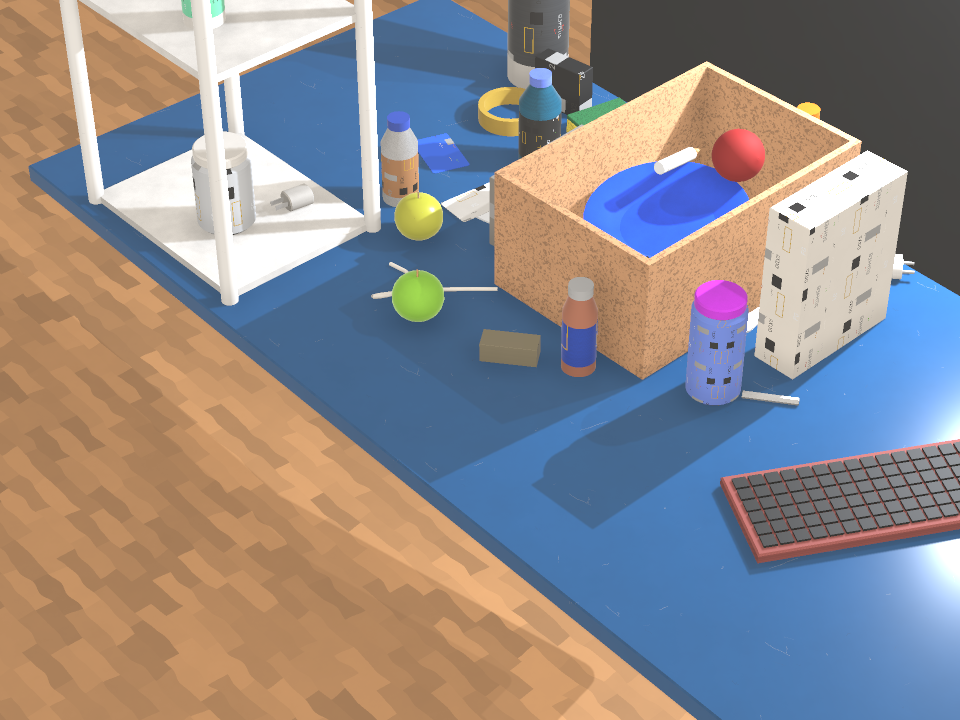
> How far are the box near (568, 79) and the spot at (849, 490) from each other? I need it in m. Roughly is fine. Number only.
0.9
> Do you think the spot at (666, 296) or the box near (568, 79) is closer to the camera?
spot at (666, 296)
> What is the depth value of the plate near (661, 204)? I need it in m. Roughly is fine. Number only.
2.6
